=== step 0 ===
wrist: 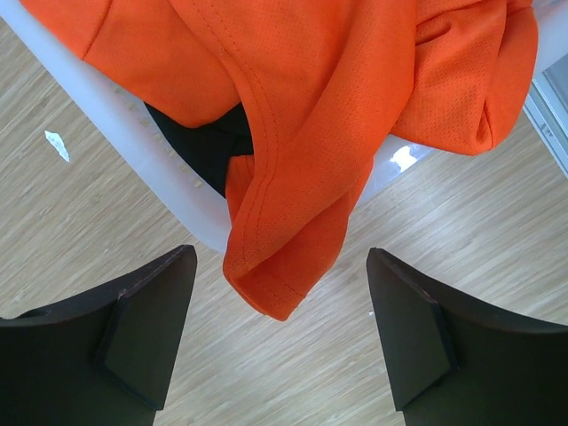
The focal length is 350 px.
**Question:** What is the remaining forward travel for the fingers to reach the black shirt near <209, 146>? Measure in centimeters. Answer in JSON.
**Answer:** {"result_cm": 6.7}

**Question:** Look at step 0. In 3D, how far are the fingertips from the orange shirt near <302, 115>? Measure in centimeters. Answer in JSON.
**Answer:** {"result_cm": 6.1}

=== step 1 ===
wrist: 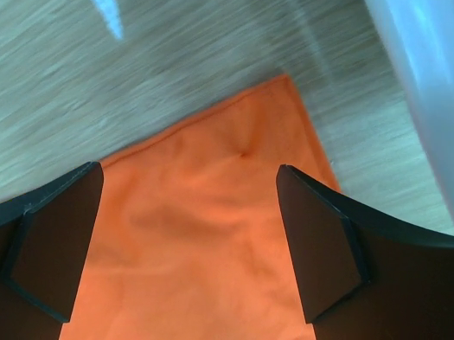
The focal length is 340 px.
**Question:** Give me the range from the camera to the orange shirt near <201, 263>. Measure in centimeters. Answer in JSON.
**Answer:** {"result_cm": 21.9}

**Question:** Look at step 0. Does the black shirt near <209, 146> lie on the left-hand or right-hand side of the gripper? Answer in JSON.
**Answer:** {"result": "left"}

